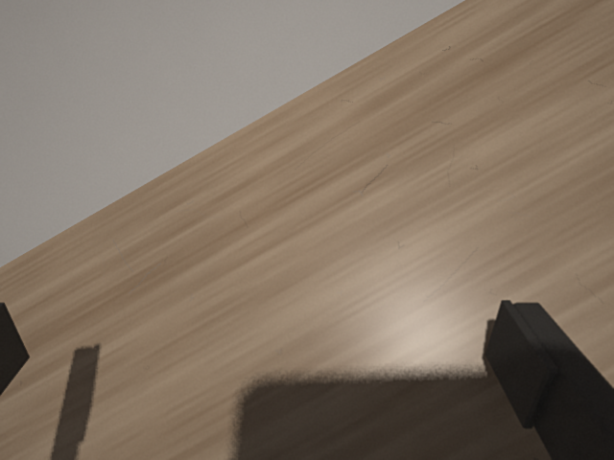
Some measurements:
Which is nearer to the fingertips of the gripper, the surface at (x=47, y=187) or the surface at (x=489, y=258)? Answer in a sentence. If you compare the surface at (x=47, y=187) and the surface at (x=489, y=258), the one nearest the gripper jaws is the surface at (x=489, y=258).
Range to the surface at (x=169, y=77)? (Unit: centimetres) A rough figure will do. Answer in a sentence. The surface at (x=169, y=77) has a depth from the camera of 15 cm.
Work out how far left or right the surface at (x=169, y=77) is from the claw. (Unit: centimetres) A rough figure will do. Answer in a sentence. Measured sideways from the fingers, the position of the surface at (x=169, y=77) is 4 cm left.
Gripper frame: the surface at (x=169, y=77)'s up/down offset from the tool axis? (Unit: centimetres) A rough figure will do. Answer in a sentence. Relative to where the jaws point in the wrist view, the surface at (x=169, y=77) is 4 cm up.
